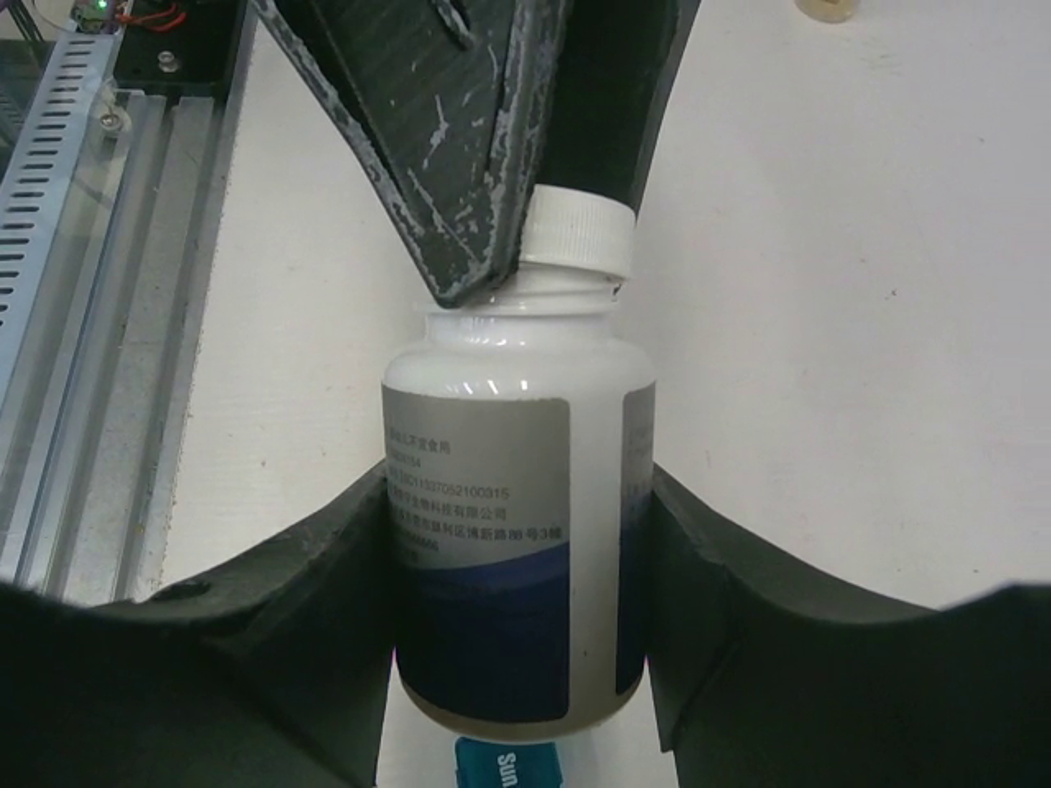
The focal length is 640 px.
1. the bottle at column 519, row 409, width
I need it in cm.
4.6 centimeters
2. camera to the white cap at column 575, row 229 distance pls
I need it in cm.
10.2 centimeters
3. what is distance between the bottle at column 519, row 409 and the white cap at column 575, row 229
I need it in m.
0.030 meters
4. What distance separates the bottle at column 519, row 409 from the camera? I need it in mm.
98 millimeters
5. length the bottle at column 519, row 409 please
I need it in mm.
79 millimeters
